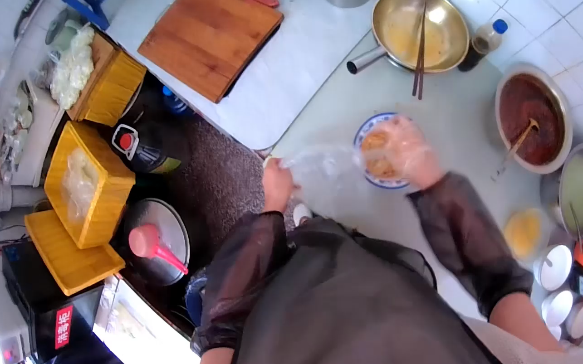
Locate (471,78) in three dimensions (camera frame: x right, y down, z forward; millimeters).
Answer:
(459, -281, 584)

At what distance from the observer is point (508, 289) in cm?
28.3

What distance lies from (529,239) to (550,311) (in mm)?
254

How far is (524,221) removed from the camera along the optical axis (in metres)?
0.545

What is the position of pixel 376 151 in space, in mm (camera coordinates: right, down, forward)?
(180, -66, 576)

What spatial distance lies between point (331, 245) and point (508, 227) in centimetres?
51.0

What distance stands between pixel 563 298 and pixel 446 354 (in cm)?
73.5

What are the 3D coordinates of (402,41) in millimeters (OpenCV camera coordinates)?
(260, -352, 587)

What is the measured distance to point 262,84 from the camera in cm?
66.4

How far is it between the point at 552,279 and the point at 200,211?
5.187 feet

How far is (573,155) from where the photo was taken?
432 millimetres

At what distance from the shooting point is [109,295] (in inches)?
38.14

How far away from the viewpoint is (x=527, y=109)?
478 mm

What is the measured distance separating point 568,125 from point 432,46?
0.417 m

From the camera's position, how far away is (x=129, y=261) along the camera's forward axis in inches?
48.91

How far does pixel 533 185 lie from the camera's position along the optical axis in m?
0.533

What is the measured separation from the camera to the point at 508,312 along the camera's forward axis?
257 mm

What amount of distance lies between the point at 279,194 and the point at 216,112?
1.021ft
